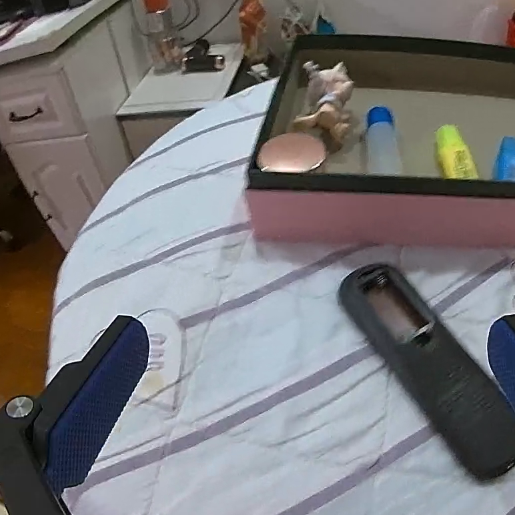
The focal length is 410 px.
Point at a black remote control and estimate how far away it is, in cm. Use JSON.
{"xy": [463, 403], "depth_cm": 18.2}
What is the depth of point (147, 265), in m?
0.26
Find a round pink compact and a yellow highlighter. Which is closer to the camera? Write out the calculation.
Round pink compact: at (285, 154), depth ≈ 26.8 cm
Yellow highlighter: at (451, 154), depth ≈ 31.6 cm
Comparison: 26.8 < 31.6
Closer to the camera: round pink compact
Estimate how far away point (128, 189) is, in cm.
32.7
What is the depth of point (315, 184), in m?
0.25
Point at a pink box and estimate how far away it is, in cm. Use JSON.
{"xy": [489, 91], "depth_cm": 41.5}
